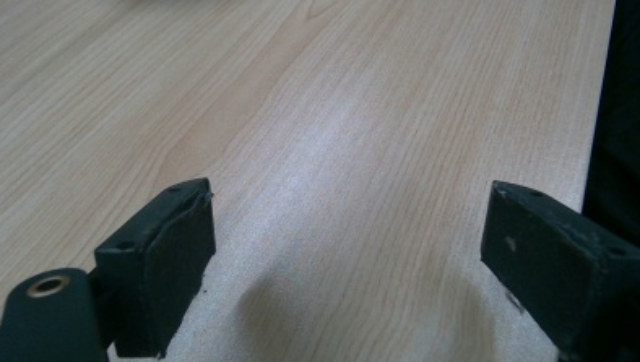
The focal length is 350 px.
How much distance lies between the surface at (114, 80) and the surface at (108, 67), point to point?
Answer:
The vector from the surface at (114, 80) to the surface at (108, 67) has a length of 1.3 cm.
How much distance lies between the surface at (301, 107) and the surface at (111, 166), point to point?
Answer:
The vector from the surface at (301, 107) to the surface at (111, 166) has a length of 9.0 cm.
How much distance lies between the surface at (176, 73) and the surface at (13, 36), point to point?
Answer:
The vector from the surface at (176, 73) to the surface at (13, 36) has a length of 12.2 cm.
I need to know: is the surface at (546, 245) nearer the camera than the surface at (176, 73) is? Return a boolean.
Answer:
true
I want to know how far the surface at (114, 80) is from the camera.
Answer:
The camera is separated from the surface at (114, 80) by 18.5 cm.
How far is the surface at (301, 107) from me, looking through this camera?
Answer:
The distance between the camera and the surface at (301, 107) comes out to 16.5 cm.
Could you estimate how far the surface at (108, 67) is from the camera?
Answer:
In this image, the depth of the surface at (108, 67) is roughly 19.1 cm.
